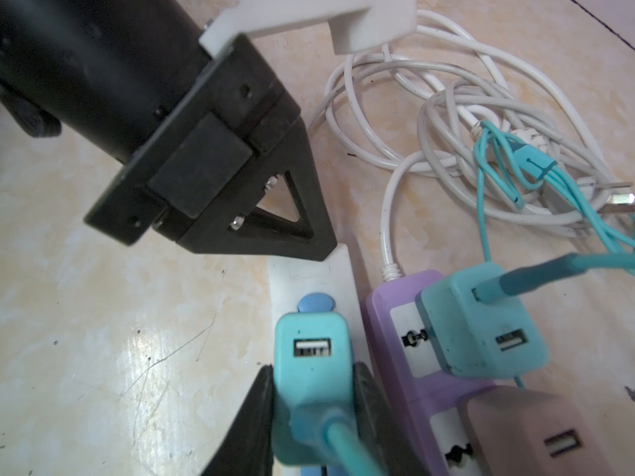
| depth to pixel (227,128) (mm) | 74 |
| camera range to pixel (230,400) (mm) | 158 |
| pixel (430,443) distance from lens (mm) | 130 |
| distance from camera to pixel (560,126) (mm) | 259 |
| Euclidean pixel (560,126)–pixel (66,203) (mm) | 437 |
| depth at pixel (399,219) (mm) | 209 |
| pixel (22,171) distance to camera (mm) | 206 |
